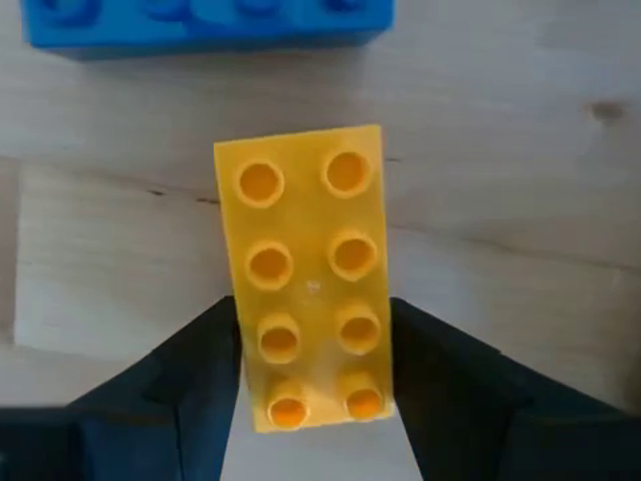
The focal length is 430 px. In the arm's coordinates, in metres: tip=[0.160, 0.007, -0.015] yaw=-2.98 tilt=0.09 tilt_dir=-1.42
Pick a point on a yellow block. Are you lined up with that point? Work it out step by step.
Yellow block: pixel (310, 267)
Going straight down, the gripper lands at: (318, 310)
Offset right in the image ≈ -0.004 m
Offset up in the image ≈ 0.019 m
Image right, in the arm's axes = (cos(yaw), sin(yaw)) = (cos(-2.98), sin(-2.98)) = (-0.987, -0.161)
Image up, in the arm's axes = (-sin(yaw), cos(yaw)) = (0.161, -0.987)
Move = offset right × image right + offset up × image up = -0.004 × (-0.987, -0.161) + 0.019 × (0.161, -0.987) = (0.007, -0.018) m
New position = tip + move = (0.160, 0.007) + (0.007, -0.018) = (0.167, -0.011) m
Distance to move = √(0.007² + (-0.018)²) = 0.019 m
Lined up (within 0.02 m)? 0.019 < 0.02, so yes
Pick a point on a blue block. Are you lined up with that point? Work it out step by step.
Blue block: pixel (207, 20)
Going straight down, the gripper lands at: (318, 310)
Offset right in the image ≈ -0.022 m
Offset up in the image ≈ 0.063 m
Image right, in the arm's axes = (cos(yaw), sin(yaw)) = (cos(-2.98), sin(-2.98)) = (-0.987, -0.161)
Image up, in the arm's axes = (-sin(yaw), cos(yaw)) = (0.161, -0.987)
Move = offset right × image right + offset up × image up = -0.022 × (-0.987, -0.161) + 0.063 × (0.161, -0.987) = (0.032, -0.059) m
New position = tip + move = (0.160, 0.007) + (0.032, -0.059) = (0.192, -0.052) m
Distance to move = √(0.032² + (-0.059)²) = 0.067 m
Lined up (within 0.02 m)? 0.067 ≥ 0.02, so no
